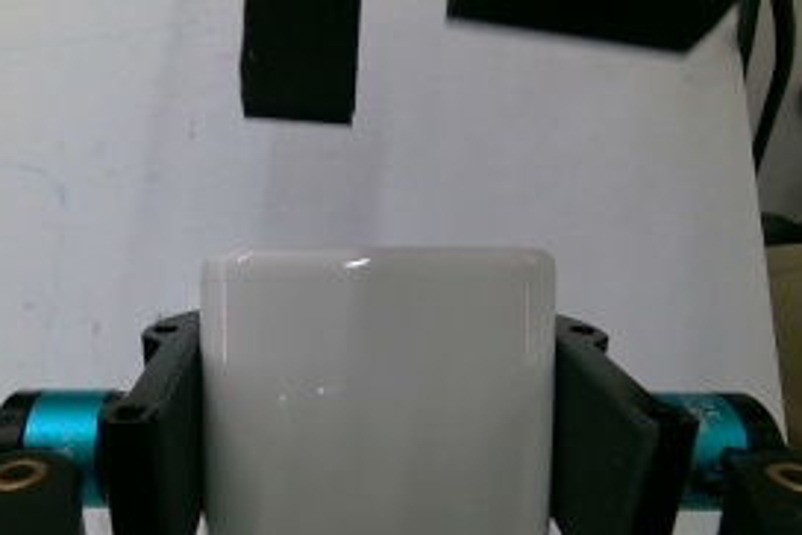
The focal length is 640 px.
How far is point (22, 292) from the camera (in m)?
0.30
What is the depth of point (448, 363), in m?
0.08
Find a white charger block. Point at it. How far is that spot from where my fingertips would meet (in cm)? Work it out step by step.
Where the fingertips would meet: at (366, 395), depth ≈ 11.4 cm
White charger block: at (377, 348), depth ≈ 7.7 cm
Ahead = object depth - fingertip depth = 7.7 - 11.4 = -3.7 cm
Right of the fingertips ≈ -0.2 cm
Down from the fingertips ≈ -0.8 cm
Distance = sqrt(ahead^2 + right^2 + down^2) = sqrt((-3.7)^2 + (-0.2)^2 + (-0.8)^2) = 3.8 cm
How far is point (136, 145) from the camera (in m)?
0.31
